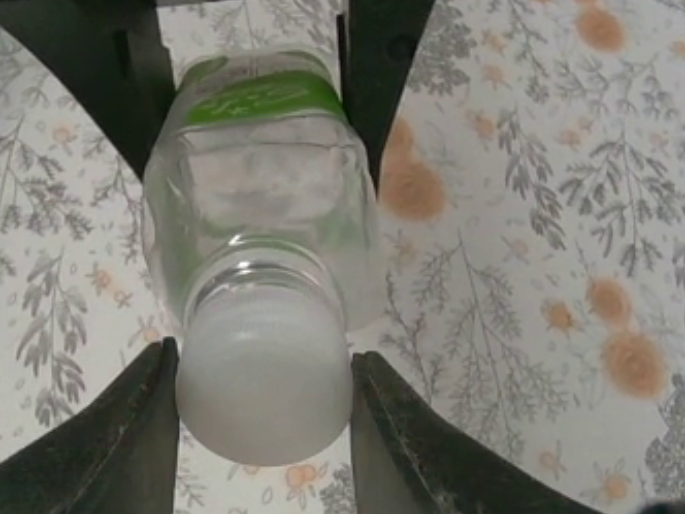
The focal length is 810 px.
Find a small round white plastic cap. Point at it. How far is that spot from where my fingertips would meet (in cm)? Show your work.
Where the fingertips would meet: pixel (266, 367), depth ≈ 14.9 cm
Small round white plastic cap: pixel (265, 358), depth ≈ 13.9 cm
Forward = object depth − fingertip depth = 13.9 − 14.9 = -1.0 cm
Right of the fingertips ≈ 0.0 cm
Down from the fingertips ≈ -0.3 cm
Distance = √(forward² + right² + down²) = √((-1.0)² + 0.0² + (-0.3)²) = 1.0 cm
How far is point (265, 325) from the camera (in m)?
0.139
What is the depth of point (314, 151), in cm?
18.7
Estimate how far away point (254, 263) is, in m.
0.158
